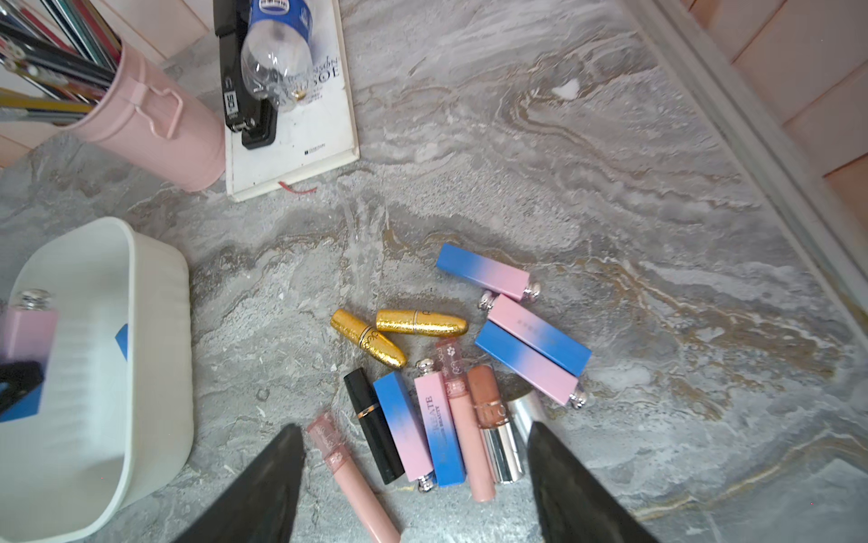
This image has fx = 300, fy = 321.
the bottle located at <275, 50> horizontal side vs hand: left
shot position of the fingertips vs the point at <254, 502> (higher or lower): higher
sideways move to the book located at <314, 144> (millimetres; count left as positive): 106
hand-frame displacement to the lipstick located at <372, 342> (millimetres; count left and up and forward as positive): (38, -75, 135)
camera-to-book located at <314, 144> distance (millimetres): 308
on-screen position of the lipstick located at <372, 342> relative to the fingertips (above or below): above
